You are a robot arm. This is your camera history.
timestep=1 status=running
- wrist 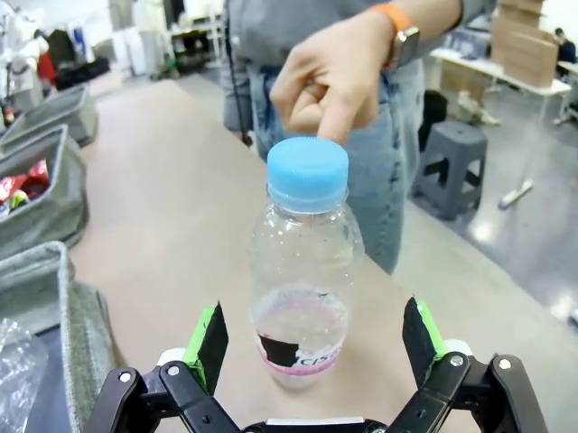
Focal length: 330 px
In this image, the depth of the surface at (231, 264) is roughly 32cm.
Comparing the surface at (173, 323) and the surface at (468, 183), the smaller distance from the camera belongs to the surface at (173, 323).
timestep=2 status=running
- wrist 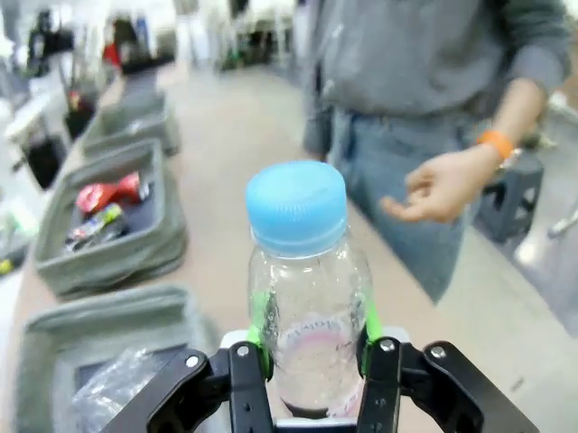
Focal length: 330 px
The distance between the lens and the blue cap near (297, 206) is 9cm.
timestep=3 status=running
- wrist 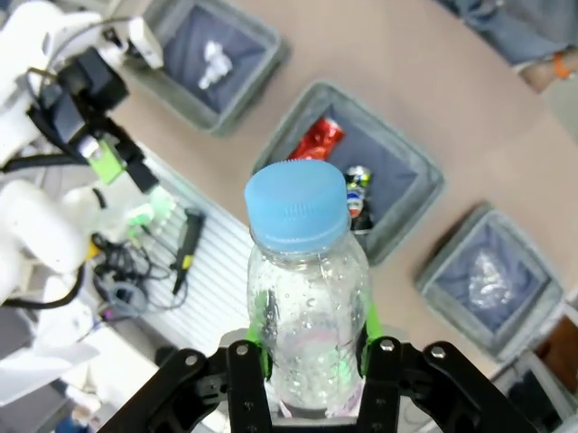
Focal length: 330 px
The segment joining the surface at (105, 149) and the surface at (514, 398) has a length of 203cm.
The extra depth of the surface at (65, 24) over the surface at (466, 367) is 15cm.
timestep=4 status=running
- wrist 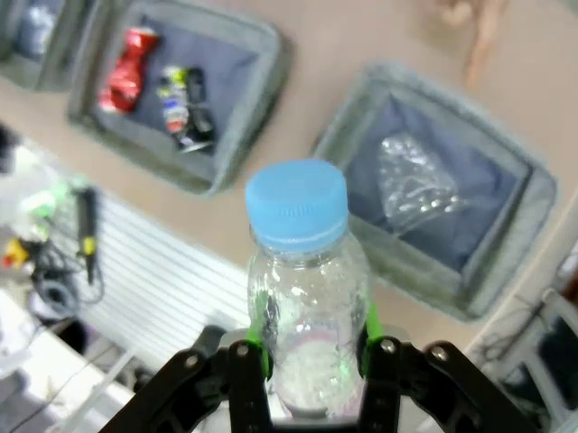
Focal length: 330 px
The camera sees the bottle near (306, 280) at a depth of 10cm.
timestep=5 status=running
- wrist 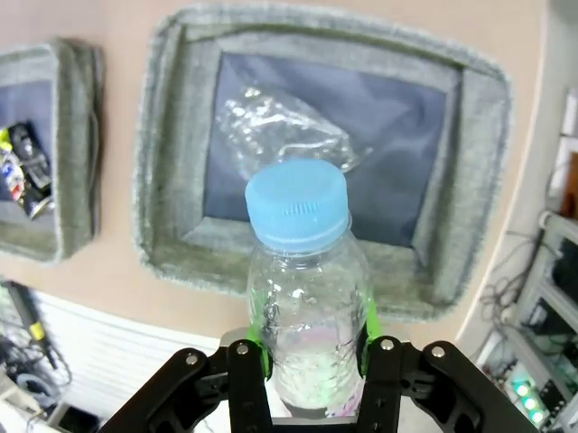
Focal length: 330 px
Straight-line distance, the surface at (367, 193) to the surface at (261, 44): 17cm.
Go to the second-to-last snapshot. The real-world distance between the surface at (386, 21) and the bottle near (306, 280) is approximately 39cm.
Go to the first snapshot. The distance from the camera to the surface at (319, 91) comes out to 25cm.
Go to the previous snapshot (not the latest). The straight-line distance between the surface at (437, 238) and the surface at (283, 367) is 36cm.
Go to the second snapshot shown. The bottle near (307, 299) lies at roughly 10cm from the camera.
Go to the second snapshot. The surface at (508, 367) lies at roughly 100cm from the camera.
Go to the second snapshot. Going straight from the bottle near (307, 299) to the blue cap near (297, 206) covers 3cm.
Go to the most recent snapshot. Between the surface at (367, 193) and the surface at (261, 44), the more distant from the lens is the surface at (367, 193).
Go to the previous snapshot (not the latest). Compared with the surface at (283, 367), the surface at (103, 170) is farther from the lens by 38cm.
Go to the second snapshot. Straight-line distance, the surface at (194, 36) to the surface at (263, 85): 263cm.
